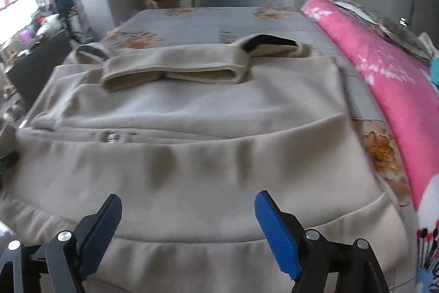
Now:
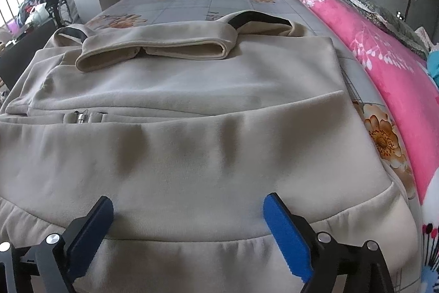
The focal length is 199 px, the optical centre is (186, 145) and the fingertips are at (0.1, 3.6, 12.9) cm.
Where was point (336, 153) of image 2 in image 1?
[334, 168]
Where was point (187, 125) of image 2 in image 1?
[208, 147]
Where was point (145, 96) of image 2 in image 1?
[170, 120]
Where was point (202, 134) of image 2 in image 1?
[221, 155]
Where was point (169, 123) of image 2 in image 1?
[193, 145]
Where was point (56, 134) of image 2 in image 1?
[88, 151]
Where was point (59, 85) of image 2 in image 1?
[86, 104]
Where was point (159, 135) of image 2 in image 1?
[184, 155]
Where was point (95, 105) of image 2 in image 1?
[125, 126]
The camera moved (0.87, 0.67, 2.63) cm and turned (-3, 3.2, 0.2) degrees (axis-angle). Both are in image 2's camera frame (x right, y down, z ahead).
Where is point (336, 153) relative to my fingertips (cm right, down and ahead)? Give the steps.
Same point in image 1: (334, 168)
Lens distortion: too large to triangulate
Depth by eye ≈ 11.8 cm
Right of the camera ≈ 11.3 cm
Down from the camera ≈ 0.6 cm
From the fingertips = (right, down, depth) − fingertips = (11.3, 0.6, 11.8) − (0.1, 3.6, 12.9) = (11.2, -3.0, -1.1) cm
Between the fingers? no
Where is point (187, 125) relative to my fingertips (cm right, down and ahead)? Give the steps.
Same point in image 1: (208, 147)
Lens distortion: small
With the camera's turn undone = (208, 147) rotated by (3, -3.2, -0.2) degrees = (197, 137)
Parallax in y = 137 − 125 = 12 px
Pixels from centre = 137 − 145 = -8 px
Depth = (focal length × move down − pixels from centre × move ahead) ÷ parallax = (199 × 0.67 − (-8) × 2.63) ÷ 12 = (133.33 − (-21.04)) ÷ 12 = 154.37 ÷ 12 = 12.9 cm
Right of the camera = (x − centre x) × depth ÷ focal length = (187 − 186) × 12.9 ÷ 199 = 0.1 cm
Down from the camera = (y − centre y) × depth ÷ focal length = (125 − 145) × 12.9 ÷ 199 = -1.3 cm
From the fingertips = (right, down, depth) − fingertips = (0.1, -1.3, 12.9) − (0.1, 3.6, 12.9) = (0.0, -4.9, 0.0) cm
Between the fingers? no
